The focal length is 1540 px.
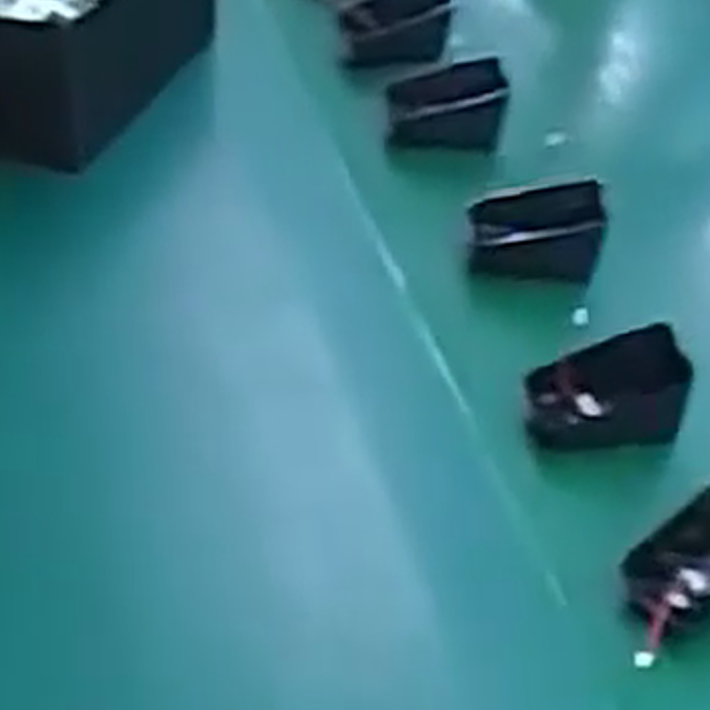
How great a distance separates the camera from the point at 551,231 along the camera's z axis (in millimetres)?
780

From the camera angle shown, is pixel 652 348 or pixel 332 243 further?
pixel 332 243

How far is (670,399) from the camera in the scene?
669 millimetres

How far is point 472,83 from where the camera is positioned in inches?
34.77

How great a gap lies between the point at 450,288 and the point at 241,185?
0.460 feet

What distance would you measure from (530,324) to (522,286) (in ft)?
0.121

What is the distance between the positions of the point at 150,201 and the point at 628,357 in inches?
10.99

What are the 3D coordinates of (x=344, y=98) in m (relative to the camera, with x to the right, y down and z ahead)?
(-0.007, -0.149, 0.914)

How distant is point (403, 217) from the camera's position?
0.826m

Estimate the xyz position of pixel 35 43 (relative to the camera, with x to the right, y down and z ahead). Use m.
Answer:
(-0.164, -0.160, 0.796)

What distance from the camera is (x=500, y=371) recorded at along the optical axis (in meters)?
0.709

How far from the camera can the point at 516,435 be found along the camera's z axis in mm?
697

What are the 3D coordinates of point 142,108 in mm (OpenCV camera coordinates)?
(-118, -136, 858)

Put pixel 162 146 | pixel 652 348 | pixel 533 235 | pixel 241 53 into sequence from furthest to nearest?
pixel 241 53
pixel 162 146
pixel 533 235
pixel 652 348

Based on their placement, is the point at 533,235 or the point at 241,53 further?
the point at 241,53

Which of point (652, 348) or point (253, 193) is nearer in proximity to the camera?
point (652, 348)

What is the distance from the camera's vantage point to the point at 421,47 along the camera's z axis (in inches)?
36.78

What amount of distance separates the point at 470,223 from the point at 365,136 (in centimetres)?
11.2

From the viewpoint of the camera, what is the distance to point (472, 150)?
87.3cm

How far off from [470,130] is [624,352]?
22.4 centimetres

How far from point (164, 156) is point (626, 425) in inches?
12.61

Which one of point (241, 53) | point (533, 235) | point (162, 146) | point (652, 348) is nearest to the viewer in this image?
point (652, 348)

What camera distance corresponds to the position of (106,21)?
0.813 m
